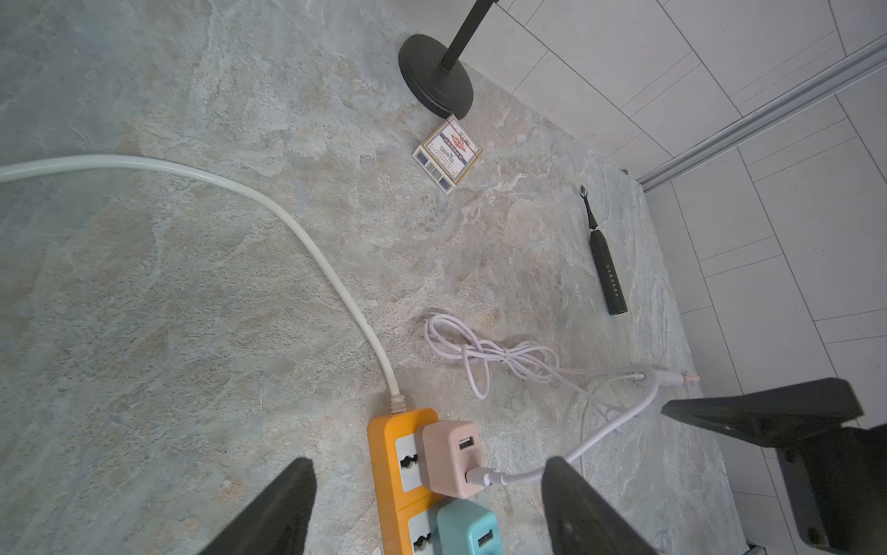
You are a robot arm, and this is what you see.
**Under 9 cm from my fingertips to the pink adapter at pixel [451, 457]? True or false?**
false

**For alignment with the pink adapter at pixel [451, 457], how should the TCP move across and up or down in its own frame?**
right by 1.3 cm, down by 9.5 cm

